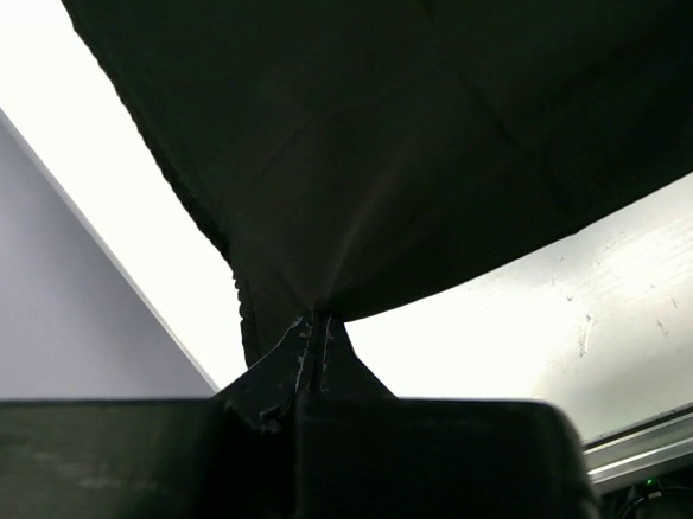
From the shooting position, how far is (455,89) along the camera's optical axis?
24.4cm

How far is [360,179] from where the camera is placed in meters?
0.262

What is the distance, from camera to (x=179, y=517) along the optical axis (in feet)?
0.104

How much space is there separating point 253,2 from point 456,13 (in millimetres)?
120

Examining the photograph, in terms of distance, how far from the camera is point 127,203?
1.201 feet

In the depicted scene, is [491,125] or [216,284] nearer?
[491,125]

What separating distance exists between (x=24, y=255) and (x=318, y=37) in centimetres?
30.4

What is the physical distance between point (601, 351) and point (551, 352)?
0.091 feet

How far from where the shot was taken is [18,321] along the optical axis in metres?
0.352

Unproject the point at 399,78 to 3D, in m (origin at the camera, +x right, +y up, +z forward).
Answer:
(0.029, 0.098, 0.256)

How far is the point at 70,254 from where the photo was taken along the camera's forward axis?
405 mm

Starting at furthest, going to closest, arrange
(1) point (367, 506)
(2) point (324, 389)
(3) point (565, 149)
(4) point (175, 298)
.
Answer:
(4) point (175, 298) → (3) point (565, 149) → (2) point (324, 389) → (1) point (367, 506)

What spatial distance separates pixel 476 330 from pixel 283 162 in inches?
6.40

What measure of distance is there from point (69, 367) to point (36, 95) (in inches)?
8.56

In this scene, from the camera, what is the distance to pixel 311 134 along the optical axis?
0.920 ft

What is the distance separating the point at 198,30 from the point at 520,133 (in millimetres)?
207

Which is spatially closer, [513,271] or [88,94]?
[513,271]

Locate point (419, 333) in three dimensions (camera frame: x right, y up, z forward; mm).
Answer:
(49, -50, 314)

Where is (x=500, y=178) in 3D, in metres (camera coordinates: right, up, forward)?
(0.078, 0.041, 0.237)

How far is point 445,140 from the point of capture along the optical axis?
0.803 feet

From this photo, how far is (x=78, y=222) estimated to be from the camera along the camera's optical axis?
391 millimetres

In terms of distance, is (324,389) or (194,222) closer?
(324,389)

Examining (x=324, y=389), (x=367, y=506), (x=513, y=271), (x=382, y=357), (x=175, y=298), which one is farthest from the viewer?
(x=175, y=298)
